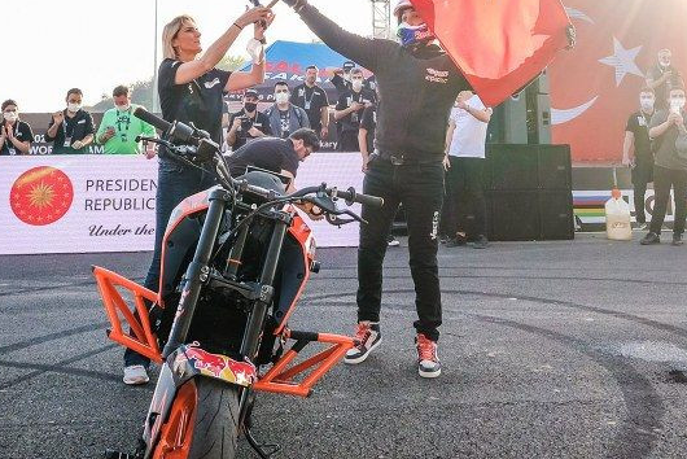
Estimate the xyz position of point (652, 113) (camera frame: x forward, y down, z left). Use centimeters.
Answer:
(1013, -183, -491)

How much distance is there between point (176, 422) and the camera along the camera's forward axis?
203 cm

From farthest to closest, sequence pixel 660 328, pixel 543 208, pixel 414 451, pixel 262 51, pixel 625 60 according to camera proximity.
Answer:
pixel 625 60
pixel 543 208
pixel 660 328
pixel 262 51
pixel 414 451

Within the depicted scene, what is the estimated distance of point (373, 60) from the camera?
373 centimetres

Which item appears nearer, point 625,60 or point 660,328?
point 660,328

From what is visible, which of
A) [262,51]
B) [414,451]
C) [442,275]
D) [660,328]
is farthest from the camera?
[442,275]

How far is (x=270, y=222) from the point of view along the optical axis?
243 cm

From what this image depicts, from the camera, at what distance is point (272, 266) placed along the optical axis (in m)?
2.28

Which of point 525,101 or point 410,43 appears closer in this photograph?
point 410,43

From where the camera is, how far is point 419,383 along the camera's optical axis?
3.47 m

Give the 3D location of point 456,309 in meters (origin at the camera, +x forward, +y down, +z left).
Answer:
(5.13, 0.59, -0.86)

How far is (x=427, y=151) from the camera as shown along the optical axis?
3707 millimetres

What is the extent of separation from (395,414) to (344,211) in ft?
3.47

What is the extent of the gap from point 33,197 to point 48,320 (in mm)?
5228

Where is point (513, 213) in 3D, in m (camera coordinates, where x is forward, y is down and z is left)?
(9.63, -0.23, -2.46)

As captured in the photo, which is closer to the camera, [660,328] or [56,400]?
[56,400]

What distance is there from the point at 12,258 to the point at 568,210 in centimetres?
732

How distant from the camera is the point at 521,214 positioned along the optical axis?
380 inches

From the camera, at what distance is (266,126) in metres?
12.0

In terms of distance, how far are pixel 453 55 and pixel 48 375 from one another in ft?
8.77

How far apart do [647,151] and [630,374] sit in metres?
8.00

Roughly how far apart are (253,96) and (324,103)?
2424mm

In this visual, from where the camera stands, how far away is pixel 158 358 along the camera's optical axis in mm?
2707
